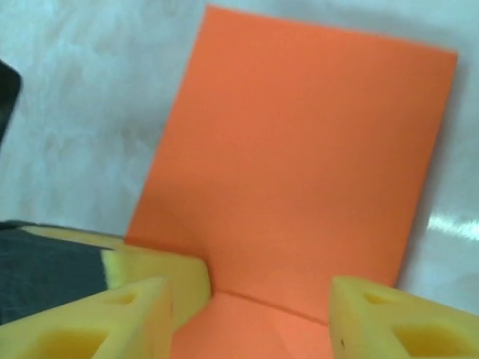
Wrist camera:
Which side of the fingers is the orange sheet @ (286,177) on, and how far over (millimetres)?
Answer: right: 13 mm
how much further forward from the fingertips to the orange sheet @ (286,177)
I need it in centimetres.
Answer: ~6.1 cm
